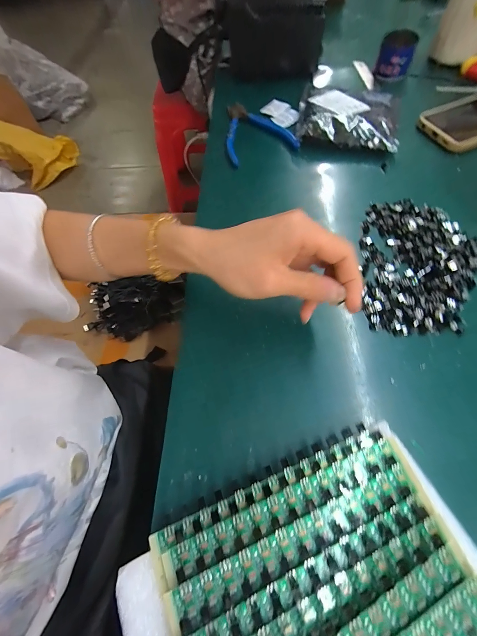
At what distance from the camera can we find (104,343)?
1.972 ft

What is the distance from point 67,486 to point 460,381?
0.321 m

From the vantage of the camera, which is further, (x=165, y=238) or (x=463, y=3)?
(x=463, y=3)

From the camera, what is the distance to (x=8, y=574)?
0.601ft

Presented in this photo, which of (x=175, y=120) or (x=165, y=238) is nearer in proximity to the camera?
(x=165, y=238)

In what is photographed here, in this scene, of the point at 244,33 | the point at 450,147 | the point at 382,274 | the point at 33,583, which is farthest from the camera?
the point at 244,33

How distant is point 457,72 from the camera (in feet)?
1.471

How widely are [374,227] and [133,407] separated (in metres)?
0.363

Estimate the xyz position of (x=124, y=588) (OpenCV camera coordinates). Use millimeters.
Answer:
(-68, 162, 169)

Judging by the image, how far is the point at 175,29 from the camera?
2.868 ft

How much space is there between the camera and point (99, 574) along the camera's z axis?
269 millimetres

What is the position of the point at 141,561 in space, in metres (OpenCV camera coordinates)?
(-0.061, 0.152, 0.176)

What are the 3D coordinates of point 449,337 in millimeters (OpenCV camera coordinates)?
(183, 17, 244)

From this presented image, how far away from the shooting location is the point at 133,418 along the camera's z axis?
352mm

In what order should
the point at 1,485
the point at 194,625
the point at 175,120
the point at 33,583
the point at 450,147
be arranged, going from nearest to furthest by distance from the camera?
1. the point at 194,625
2. the point at 1,485
3. the point at 33,583
4. the point at 450,147
5. the point at 175,120

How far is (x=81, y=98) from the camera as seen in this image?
6.751 ft

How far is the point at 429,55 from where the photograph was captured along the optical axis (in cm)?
47.9

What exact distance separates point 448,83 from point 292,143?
0.289 meters

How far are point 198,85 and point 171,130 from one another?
0.241 metres

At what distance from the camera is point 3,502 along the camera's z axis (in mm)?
174

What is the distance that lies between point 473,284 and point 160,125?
124.4cm

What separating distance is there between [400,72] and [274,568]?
64.1cm

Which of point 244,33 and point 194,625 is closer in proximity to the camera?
point 194,625
